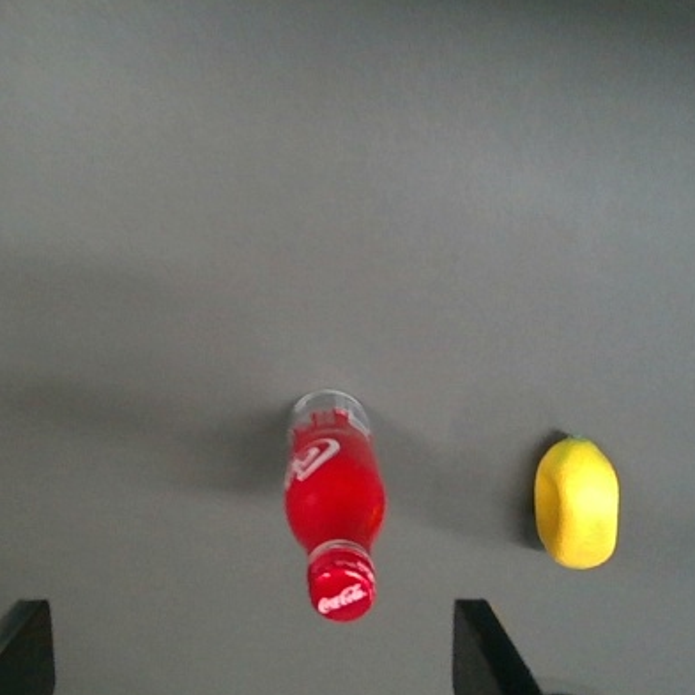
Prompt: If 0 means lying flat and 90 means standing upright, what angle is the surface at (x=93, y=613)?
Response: 0°

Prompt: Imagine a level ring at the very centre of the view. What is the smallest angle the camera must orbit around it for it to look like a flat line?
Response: 74°

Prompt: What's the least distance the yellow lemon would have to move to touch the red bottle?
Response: 12 cm

